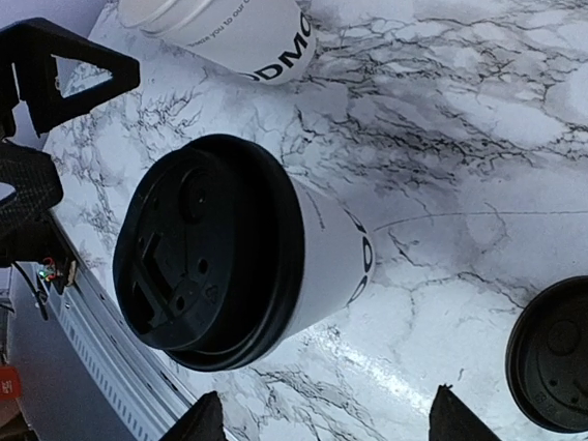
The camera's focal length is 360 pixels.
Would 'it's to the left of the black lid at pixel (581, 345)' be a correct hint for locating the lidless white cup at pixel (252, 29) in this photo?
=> yes
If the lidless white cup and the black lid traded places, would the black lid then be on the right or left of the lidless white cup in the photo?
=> left
